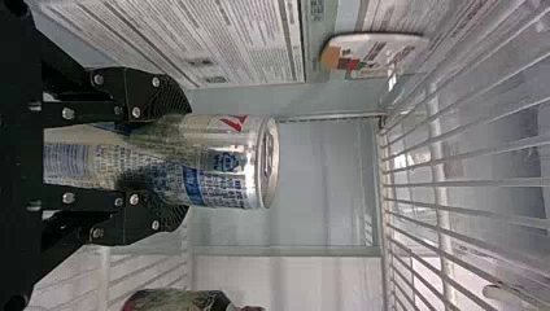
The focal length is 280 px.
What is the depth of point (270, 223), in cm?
40.8
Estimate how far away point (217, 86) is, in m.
0.266
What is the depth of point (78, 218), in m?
0.114
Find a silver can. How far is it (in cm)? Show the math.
Location: (201, 157)
Endpoints: (160, 195), (162, 119)
Span in pixels = sqrt((162 - 160)**2 + (195 - 119)**2) = 76 px
True span ~ 3.9 cm
Distance from the camera = focal length * true span / span in pixels = 280 * 3.9 / 76 = 14.4 cm
